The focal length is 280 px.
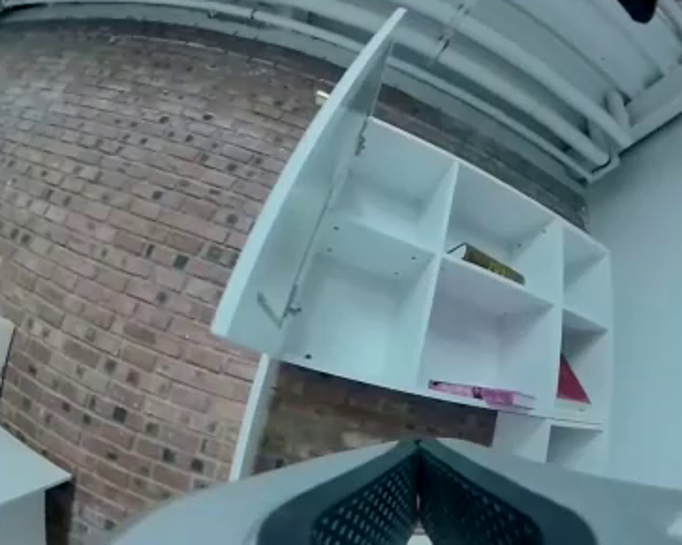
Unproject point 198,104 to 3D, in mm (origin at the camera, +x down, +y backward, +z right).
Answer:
(-655, -1057, -587)

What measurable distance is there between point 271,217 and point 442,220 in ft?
1.688

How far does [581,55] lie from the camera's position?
939 mm

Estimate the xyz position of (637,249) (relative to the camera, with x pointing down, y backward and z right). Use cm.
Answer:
(-15.2, -86.9, 135.4)

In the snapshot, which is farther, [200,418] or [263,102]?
[263,102]

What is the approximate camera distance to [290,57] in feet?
4.017

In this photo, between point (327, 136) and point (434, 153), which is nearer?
point (327, 136)

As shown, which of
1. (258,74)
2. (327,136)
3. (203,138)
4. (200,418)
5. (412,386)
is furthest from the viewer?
(258,74)

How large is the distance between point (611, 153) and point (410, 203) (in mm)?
1164

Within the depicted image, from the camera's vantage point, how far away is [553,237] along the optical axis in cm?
75.3

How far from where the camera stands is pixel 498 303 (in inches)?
30.32

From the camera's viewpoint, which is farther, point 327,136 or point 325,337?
point 325,337

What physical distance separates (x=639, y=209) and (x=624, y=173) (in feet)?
0.938

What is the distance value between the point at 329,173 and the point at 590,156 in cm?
139.2

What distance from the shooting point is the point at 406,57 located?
1093 millimetres

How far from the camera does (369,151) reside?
837 millimetres

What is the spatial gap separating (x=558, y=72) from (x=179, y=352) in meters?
2.079

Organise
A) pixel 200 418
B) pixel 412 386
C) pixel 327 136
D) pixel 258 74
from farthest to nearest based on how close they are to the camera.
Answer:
pixel 258 74 → pixel 200 418 → pixel 412 386 → pixel 327 136

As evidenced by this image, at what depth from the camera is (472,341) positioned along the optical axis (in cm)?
83.4

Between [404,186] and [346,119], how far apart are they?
533 millimetres

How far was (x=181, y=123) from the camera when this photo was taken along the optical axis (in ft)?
3.342

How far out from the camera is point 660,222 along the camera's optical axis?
767 mm

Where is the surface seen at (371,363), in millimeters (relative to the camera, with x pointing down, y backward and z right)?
(252, -763, 76)
